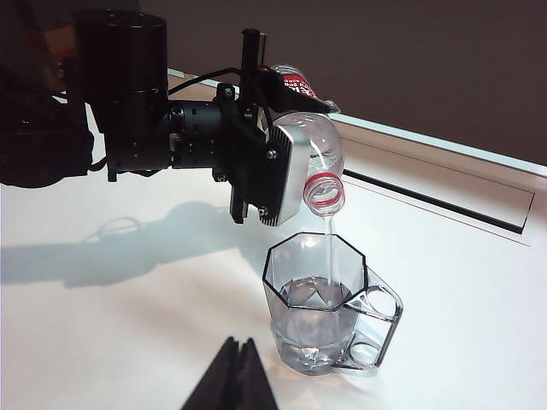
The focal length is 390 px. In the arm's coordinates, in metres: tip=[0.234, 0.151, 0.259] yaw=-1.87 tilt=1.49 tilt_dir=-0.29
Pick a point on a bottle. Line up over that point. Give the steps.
Bottle: pixel (312, 166)
Where the gripper would land: below the picture
Offset right in the picture ≈ 0.029 m
Offset up in the picture ≈ 0.191 m
Picture right, in the arm's axes = (cos(yaw), sin(yaw)) = (cos(-1.87), sin(-1.87)) = (-0.295, -0.956)
Picture up, in the arm's axes = (-sin(yaw), cos(yaw)) = (0.956, -0.295)
Move = offset right × picture right + offset up × picture up = 0.029 × (-0.295, -0.956) + 0.191 × (0.956, -0.295) = (0.174, -0.084) m
New position = tip + move = (0.234, 0.151) + (0.174, -0.084) = (0.408, 0.067) m
Distance to move = √(0.174² + (-0.084)²) = 0.193 m
Already lined up (within 0.02 m)? 0.193 ≥ 0.02, so no
